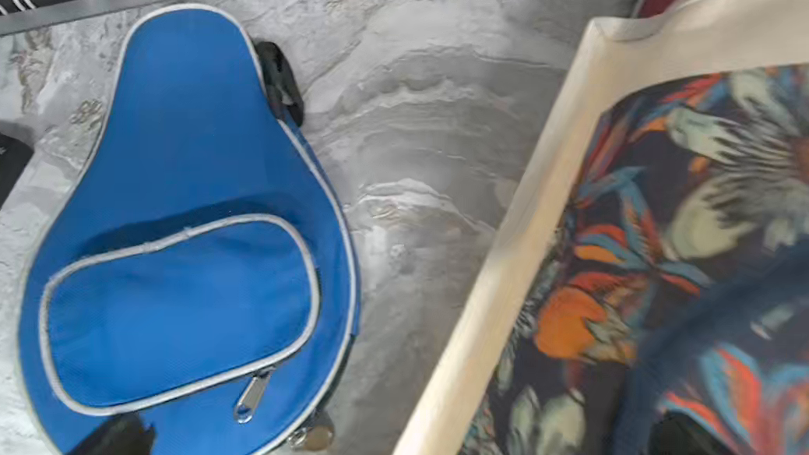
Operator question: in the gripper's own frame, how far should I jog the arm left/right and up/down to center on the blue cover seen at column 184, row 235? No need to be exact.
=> 5 inches to the left and 3 inches down
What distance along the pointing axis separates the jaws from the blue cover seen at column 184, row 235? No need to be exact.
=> approximately 7 inches
